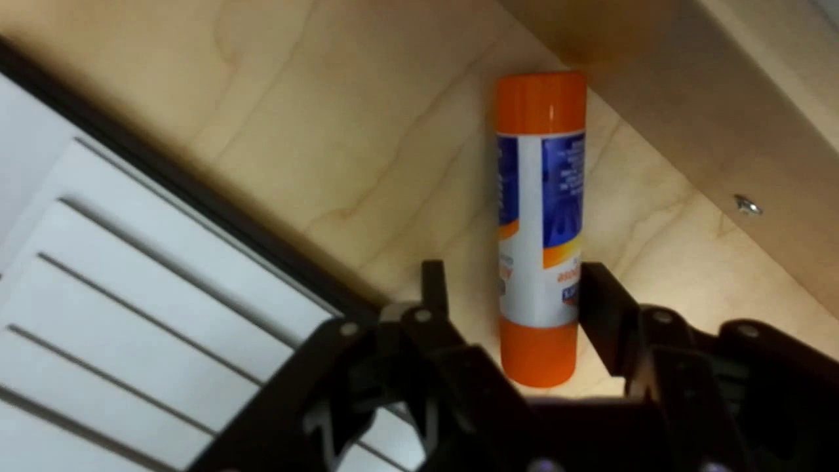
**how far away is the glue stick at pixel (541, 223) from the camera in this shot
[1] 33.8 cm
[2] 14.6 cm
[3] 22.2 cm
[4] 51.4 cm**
[2] 14.6 cm

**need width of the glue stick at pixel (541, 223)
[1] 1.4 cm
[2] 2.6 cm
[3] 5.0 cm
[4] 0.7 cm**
[2] 2.6 cm

